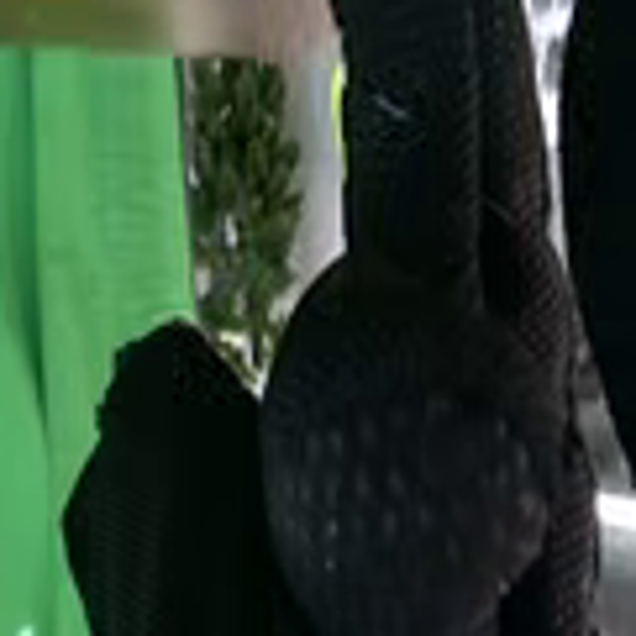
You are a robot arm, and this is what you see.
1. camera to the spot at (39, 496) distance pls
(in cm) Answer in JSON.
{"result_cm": 116.3}
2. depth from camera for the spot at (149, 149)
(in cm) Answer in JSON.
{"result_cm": 133.5}
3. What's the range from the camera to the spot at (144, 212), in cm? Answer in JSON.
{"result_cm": 132.2}
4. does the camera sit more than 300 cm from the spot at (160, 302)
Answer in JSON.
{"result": false}
